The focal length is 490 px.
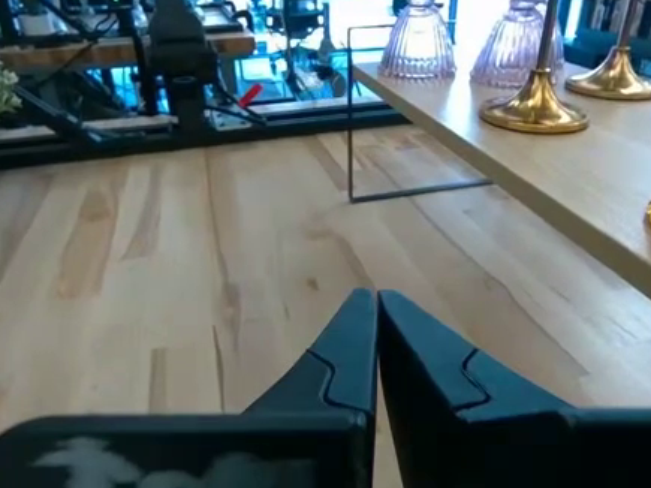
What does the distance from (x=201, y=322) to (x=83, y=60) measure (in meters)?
1.48

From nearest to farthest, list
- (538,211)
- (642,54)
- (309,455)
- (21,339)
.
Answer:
1. (309,455)
2. (538,211)
3. (21,339)
4. (642,54)

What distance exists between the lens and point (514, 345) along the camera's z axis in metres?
0.34

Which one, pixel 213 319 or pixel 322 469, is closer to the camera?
pixel 322 469

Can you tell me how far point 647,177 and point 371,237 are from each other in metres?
0.27

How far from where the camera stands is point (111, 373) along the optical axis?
330 millimetres

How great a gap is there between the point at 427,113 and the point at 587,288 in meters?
0.20

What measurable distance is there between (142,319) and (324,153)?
372mm

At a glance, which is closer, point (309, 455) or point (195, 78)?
point (309, 455)

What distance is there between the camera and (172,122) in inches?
27.92

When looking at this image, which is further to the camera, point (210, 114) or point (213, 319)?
point (210, 114)

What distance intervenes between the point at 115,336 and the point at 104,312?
3.5 centimetres

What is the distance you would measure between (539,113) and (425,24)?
0.16 meters

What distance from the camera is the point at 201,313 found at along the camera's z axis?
1.248 ft

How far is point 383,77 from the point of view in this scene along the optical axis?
0.42 m

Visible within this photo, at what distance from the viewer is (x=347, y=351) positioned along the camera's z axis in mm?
76

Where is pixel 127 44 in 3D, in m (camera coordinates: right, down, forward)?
(-0.628, -0.636, 1.542)

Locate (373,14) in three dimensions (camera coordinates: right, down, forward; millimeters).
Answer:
(466, -2229, 4641)

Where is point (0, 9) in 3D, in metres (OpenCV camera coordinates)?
(-1.063, -0.767, 1.588)

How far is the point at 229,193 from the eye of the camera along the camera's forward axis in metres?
0.56

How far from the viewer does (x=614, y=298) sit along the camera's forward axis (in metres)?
0.38

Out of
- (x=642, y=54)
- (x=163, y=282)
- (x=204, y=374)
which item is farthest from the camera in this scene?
(x=642, y=54)

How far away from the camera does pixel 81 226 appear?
1.662ft
